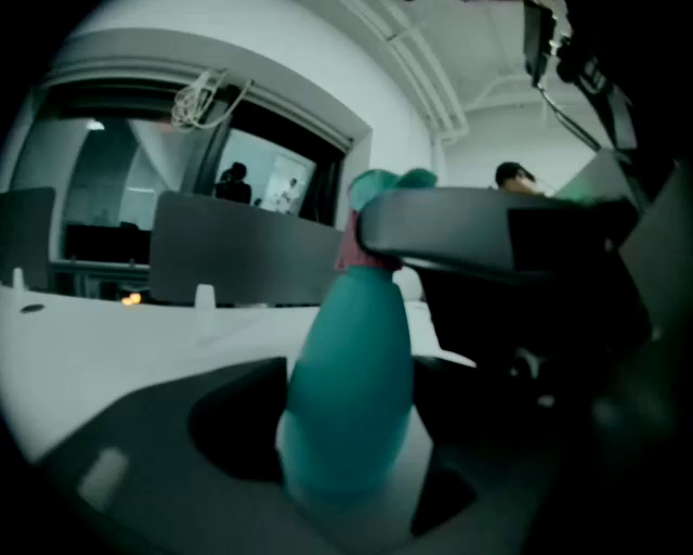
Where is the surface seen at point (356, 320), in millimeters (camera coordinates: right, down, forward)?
(4, 17, 64)

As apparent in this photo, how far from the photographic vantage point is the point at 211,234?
0.286 meters

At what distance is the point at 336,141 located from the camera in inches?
33.50

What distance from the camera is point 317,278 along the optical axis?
1.554 ft

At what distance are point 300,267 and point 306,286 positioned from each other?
6.0 centimetres

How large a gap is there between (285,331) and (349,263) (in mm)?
269

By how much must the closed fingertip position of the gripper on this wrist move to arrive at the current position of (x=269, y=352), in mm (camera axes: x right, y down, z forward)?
(-123, 57, 102)

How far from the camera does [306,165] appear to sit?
1.075 m

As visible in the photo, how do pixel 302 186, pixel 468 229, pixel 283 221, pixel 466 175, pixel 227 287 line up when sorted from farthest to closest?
pixel 466 175 → pixel 302 186 → pixel 283 221 → pixel 227 287 → pixel 468 229

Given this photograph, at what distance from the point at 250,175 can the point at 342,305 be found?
1183mm

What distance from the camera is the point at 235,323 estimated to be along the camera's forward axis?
278 millimetres

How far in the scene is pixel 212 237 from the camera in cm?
28.9

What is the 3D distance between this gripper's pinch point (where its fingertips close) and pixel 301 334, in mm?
216

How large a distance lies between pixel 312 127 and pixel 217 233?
34.90 inches

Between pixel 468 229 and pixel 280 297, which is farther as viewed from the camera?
pixel 280 297

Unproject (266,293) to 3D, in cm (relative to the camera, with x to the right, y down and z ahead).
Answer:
(-20.5, 4.0, 38.6)

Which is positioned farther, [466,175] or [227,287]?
[466,175]

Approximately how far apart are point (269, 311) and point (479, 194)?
429 millimetres

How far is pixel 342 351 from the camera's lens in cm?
6.1

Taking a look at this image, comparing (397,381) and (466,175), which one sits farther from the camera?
(466,175)

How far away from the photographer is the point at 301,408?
0.062 metres

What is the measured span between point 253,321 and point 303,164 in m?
1.221

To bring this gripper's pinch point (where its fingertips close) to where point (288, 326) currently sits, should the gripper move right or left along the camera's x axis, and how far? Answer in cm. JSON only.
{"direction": "left", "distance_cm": 13.1}

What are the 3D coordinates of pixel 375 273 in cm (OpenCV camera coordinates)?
(1.3, -0.2, 7.7)

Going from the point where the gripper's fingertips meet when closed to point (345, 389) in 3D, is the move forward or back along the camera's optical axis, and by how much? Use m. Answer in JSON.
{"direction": "back", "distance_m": 0.052}

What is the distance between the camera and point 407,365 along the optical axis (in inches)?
2.66

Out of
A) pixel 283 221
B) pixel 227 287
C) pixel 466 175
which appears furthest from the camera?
pixel 466 175
